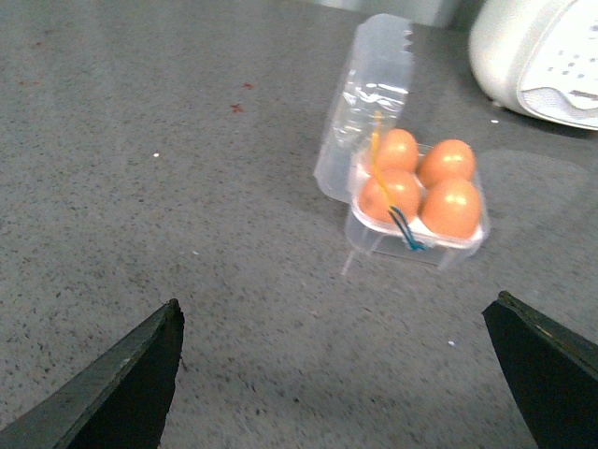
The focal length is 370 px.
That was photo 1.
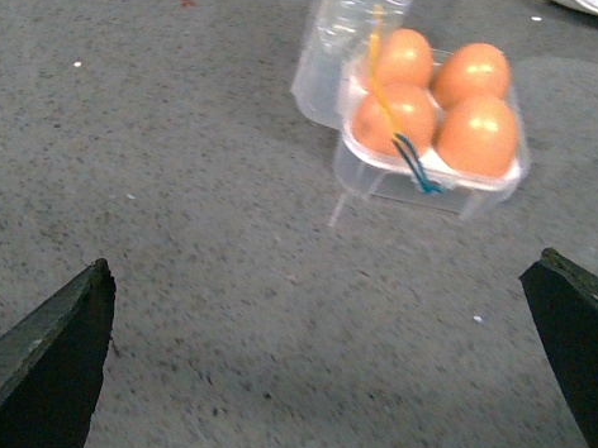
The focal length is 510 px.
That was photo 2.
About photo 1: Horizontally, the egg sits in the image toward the right.
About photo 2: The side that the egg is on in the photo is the right.
